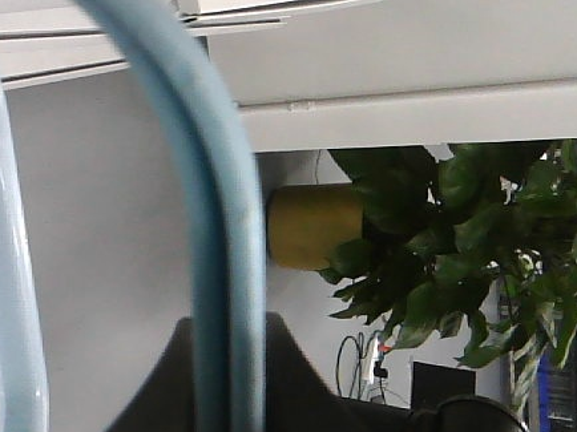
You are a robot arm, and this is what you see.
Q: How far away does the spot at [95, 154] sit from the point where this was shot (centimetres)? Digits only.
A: 135.5
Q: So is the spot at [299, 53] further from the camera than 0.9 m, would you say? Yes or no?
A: yes
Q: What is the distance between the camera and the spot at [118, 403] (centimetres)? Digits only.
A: 139.0
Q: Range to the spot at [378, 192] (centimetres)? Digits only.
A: 169.6
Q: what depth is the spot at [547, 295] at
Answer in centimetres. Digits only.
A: 163.0
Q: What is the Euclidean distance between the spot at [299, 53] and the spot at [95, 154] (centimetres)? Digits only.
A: 49.3
